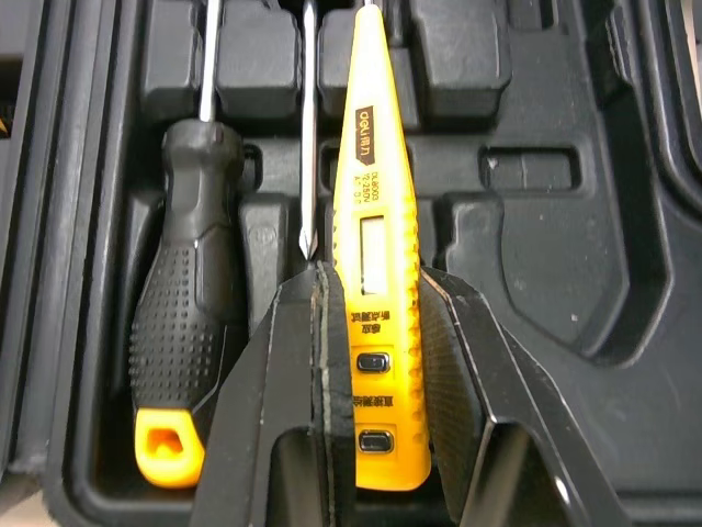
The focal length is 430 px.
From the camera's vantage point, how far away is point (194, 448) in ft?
0.300

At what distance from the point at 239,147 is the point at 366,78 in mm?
37

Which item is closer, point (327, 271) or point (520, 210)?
point (327, 271)

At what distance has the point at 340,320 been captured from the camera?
7.4cm

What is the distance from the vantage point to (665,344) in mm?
107

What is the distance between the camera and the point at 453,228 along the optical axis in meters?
0.107

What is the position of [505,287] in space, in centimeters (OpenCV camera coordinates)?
(3.9, 0.6, 10.8)

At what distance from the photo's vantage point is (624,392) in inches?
4.16

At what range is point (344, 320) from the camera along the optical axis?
74 millimetres

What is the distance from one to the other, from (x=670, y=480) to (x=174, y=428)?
0.371 ft

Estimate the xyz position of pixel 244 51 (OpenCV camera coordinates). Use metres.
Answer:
(-0.028, -0.056, 0.115)

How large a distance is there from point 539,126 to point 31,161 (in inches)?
5.30

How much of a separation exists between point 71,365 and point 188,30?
0.090 metres

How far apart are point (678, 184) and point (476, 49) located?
61 millimetres

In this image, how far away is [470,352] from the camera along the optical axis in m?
0.065

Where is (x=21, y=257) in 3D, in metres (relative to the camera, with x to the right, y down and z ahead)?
(-0.076, -0.001, 0.100)

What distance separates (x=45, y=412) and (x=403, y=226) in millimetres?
90

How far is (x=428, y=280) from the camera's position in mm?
90

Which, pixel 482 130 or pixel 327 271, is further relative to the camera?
pixel 482 130

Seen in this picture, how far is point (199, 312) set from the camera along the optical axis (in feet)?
0.318
